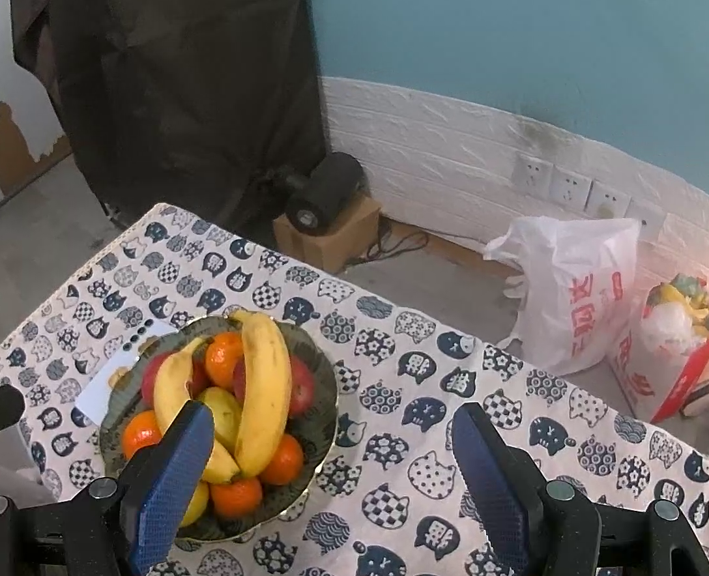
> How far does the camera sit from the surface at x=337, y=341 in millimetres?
The depth is 431 mm.
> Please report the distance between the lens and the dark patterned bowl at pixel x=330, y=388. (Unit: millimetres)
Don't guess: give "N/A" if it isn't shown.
364 mm.
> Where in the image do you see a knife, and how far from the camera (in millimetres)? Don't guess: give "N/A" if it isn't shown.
N/A
